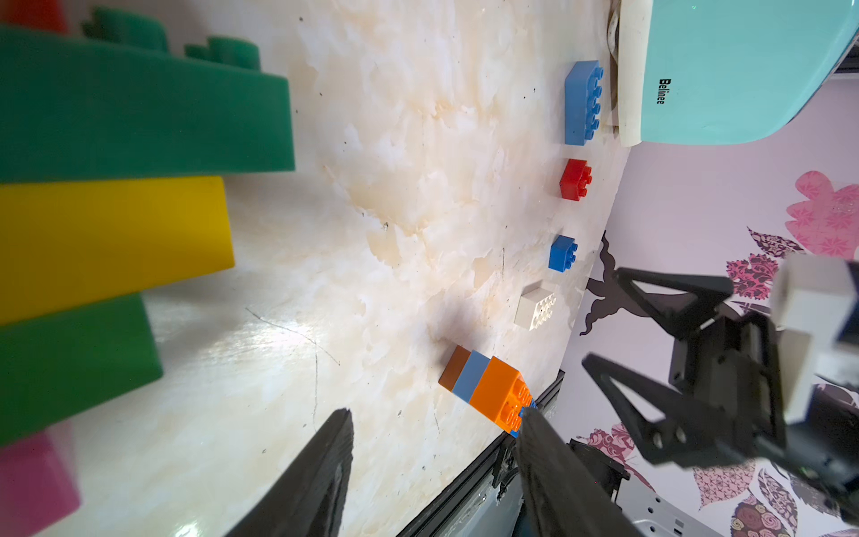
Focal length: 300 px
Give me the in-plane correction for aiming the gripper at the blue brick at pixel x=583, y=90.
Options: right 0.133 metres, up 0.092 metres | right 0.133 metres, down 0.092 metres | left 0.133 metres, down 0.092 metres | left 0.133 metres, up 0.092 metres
right 0.133 metres, up 0.092 metres
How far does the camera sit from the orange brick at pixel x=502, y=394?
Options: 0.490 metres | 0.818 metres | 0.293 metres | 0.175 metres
0.175 metres
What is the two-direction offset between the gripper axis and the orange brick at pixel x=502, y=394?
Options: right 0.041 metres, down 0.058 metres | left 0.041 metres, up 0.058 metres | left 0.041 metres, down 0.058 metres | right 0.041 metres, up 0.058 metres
right 0.041 metres, down 0.058 metres
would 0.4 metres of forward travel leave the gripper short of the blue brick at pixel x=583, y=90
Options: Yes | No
No
